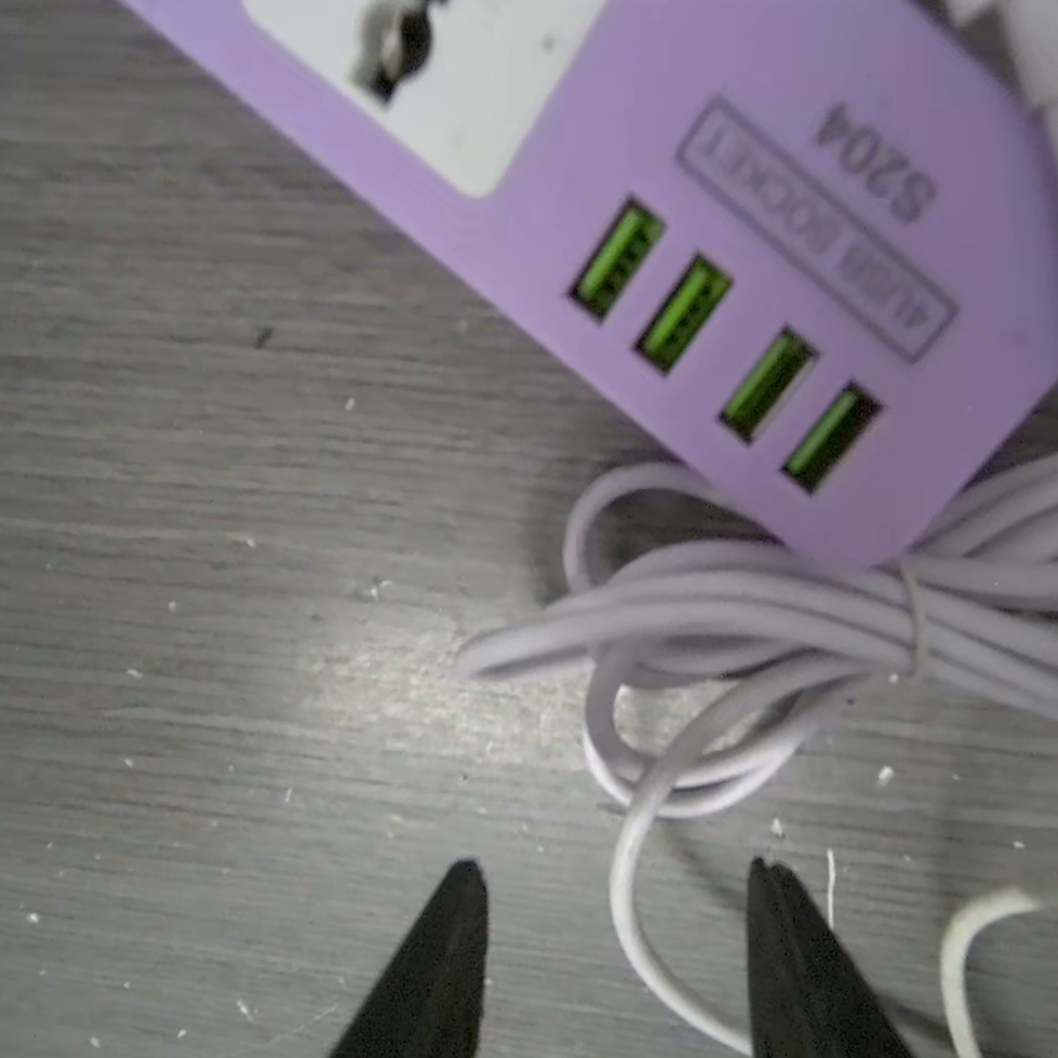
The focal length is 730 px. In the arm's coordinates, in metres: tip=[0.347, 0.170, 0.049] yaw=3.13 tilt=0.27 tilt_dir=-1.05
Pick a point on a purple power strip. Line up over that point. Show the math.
Purple power strip: pixel (772, 103)
Spot straight below the gripper: (649, 812)
Offset right in the picture ~ 0.014 m
Offset up in the picture ~ 0.089 m
Picture right, in the arm's axes = (cos(yaw), sin(yaw)) = (cos(3.13), sin(3.13)) = (-1.000, 0.012)
Picture up, in the arm's axes = (-sin(yaw), cos(yaw)) = (-0.012, -1.000)
Move = offset right * picture right + offset up * picture up = 0.014 * (-1.000, 0.012) + 0.089 * (-0.012, -1.000) = (-0.015, -0.089) m
Goal = tip + move = (0.347, 0.170) + (-0.015, -0.089) = (0.332, 0.081) m
Distance to move = sqrt((-0.015)**2 + (-0.089)**2) = 0.090 m
Lined up to begin with (within 0.02 m)? 0.090 >= 0.02, so no
